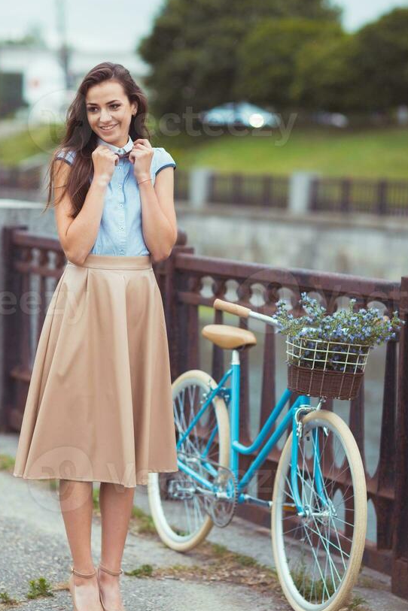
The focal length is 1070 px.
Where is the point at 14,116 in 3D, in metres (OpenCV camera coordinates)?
(-14.16, -14.19, 79.74)

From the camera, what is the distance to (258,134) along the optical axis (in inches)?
1755

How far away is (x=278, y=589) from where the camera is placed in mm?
4377

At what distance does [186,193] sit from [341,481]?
2729 cm

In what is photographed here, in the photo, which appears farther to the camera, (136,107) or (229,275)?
(229,275)

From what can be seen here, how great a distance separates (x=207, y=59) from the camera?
167 ft

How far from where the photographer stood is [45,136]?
5744 centimetres

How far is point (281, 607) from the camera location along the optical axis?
416 centimetres

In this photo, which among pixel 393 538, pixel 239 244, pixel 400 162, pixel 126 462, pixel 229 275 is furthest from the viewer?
pixel 400 162

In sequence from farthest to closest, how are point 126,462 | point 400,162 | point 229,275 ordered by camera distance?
point 400,162
point 229,275
point 126,462

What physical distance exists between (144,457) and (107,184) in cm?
95

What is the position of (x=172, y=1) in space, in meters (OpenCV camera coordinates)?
(-1.59, -15.45, 54.22)

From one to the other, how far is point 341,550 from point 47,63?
5331cm

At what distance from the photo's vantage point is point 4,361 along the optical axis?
706 cm

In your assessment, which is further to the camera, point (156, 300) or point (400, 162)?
point (400, 162)

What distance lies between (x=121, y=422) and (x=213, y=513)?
1.13m

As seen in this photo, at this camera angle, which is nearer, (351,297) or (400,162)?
(351,297)

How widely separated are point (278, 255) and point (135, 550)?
21993 mm

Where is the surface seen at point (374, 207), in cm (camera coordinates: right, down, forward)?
(399, -229, 2493)

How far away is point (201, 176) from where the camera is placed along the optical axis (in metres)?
30.1

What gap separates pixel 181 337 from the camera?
5643 millimetres

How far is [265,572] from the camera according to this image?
15.1ft

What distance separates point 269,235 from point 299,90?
17.7 m
